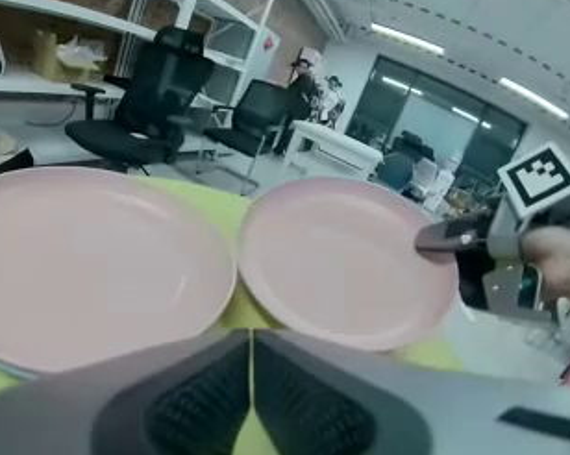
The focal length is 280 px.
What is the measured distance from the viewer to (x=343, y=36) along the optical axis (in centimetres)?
463.1

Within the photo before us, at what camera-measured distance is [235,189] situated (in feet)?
7.913

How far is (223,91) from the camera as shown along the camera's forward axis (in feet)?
8.648

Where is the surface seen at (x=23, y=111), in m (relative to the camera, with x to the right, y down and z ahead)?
(-1.838, -0.781, 1.362)

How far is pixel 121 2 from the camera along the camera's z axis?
5.019 ft

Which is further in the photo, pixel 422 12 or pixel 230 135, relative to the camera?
pixel 422 12

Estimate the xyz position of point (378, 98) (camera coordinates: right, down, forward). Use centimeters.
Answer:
(189.7, -249.3, 508.5)

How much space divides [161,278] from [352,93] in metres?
5.821

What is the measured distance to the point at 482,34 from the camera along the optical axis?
2.985 metres

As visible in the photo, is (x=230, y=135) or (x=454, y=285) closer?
(x=454, y=285)

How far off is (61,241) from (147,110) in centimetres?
151.7

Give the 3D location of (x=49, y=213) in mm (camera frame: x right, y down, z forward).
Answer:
(-216, -8, 205)

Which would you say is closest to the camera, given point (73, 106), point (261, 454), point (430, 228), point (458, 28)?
point (261, 454)

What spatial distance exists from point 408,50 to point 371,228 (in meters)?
5.931

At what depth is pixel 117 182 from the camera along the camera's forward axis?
0.861ft

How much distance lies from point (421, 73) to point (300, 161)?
457.9 cm

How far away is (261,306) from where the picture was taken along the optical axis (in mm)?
268

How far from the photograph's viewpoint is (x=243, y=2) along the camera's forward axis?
8.716 ft

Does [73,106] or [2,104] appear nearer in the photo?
[2,104]

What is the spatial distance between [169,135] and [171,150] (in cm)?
9.4

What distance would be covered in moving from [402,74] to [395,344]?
233.14 inches

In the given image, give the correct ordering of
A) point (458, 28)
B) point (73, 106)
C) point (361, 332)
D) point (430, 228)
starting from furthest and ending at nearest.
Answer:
point (458, 28)
point (73, 106)
point (430, 228)
point (361, 332)

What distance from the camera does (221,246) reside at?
0.824ft
